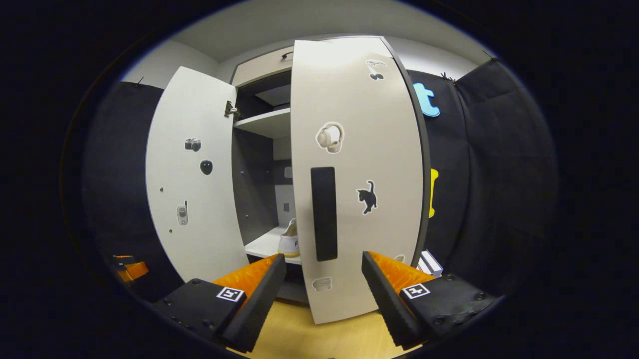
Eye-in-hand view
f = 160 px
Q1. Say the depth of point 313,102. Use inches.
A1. 9.6 inches or so.

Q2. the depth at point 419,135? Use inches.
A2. Depth: 10.2 inches.

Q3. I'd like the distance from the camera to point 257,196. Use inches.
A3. That's 21.5 inches.

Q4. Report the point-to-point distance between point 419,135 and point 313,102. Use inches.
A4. ~8.5 inches

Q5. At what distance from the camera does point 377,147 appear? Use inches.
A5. The camera is 10.1 inches from point 377,147.

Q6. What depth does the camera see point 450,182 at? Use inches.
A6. Maybe 25.5 inches.

